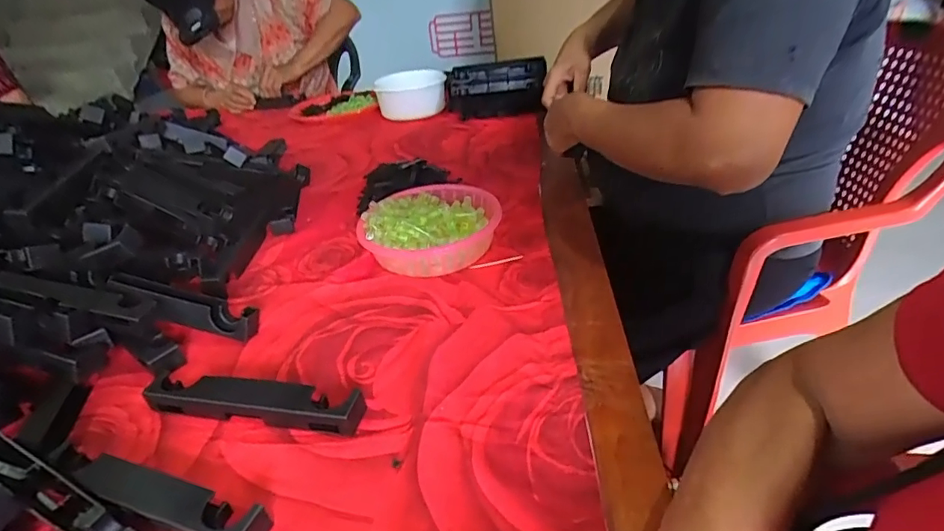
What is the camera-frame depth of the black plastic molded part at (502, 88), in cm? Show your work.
Edge pixels: (445, 88), (545, 76)
Real span across the line of sight ≈ 21.9 cm
Apparent span = √((545 − 445)² + (88 − 76)²) = 101 px
Focal length ≈ 520 px
Distance from the camera = focal length × real span / apparent span = 520 × 21.9 / 101 = 112.8 cm
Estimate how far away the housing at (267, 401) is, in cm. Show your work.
Edge pixels: (144, 390), (364, 413)
Real span across the line of sight ≈ 18.9 cm
Apparent span = √((364 − 144)² + (413 − 390)²) = 221 px
Distance from the camera = focal length × real span / apparent span = 520 × 18.9 / 221 = 44.5 cm
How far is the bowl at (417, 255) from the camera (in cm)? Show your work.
Edge pixels: (356, 225), (499, 224)
Real span across the line of sight ≈ 17.5 cm
Apparent span = √((499 − 356)² + (225 − 224)²) = 143 px
Distance from the camera = focal length × real span / apparent span = 520 × 17.5 / 143 = 63.6 cm
